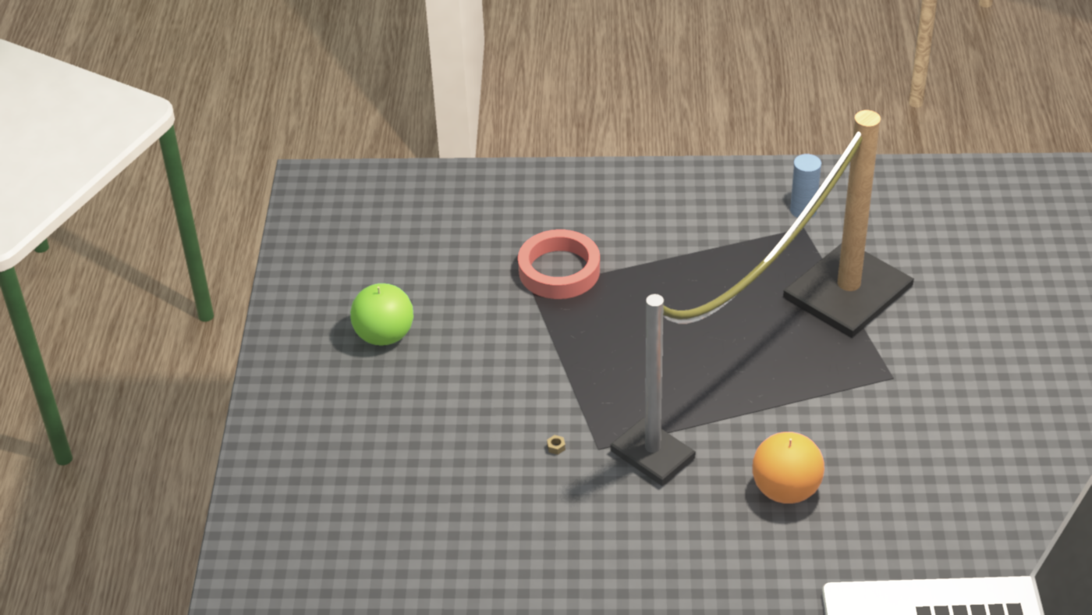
Tell me if the nut at x=556, y=448 is beyond 5 m from the camera.

no

Compute the depth of the surface at x=944, y=396 in camera coordinates. (Unit: meters)

From the viewpoint of this photo, the surface at x=944, y=396 is 2.21 m away.

As seen in the photo, which lies farther from the camera: the surface at x=81, y=333 or the surface at x=884, y=165?

Between the surface at x=81, y=333 and the surface at x=884, y=165, the one lying at greater depth is the surface at x=81, y=333.

Nearer to camera: the cylinder at x=804, y=183, or the surface at x=776, y=450?

When the cylinder at x=804, y=183 and the surface at x=776, y=450 are compared by distance to the camera, the closer is the surface at x=776, y=450.

Figure out the depth difference between the surface at x=449, y=142 and the closer surface at x=578, y=567
(Unit: meters)

The distance from the camera to the surface at x=449, y=142 minus the distance to the surface at x=578, y=567 comes out to 1.42 m.

need distance the nut at x=556, y=448 to the cylinder at x=804, y=183
(Unit: meters)

The real-world distance between the nut at x=556, y=448 and the cylinder at x=804, y=183 is approximately 0.51 m.

